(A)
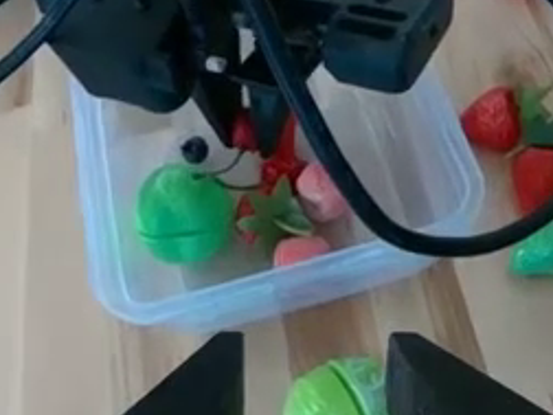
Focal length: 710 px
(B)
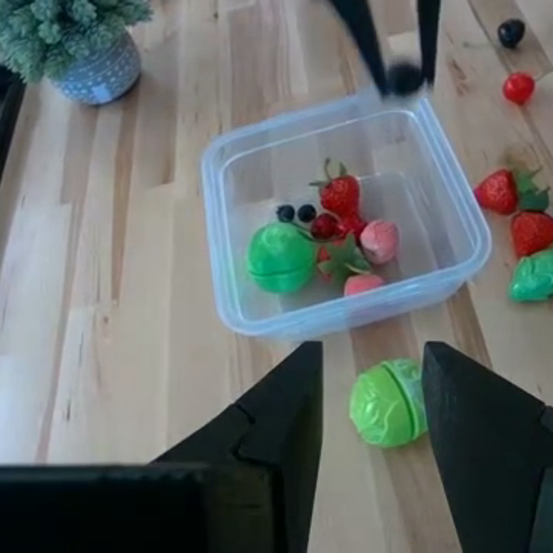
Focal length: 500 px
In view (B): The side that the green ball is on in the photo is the right.
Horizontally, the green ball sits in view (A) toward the left.
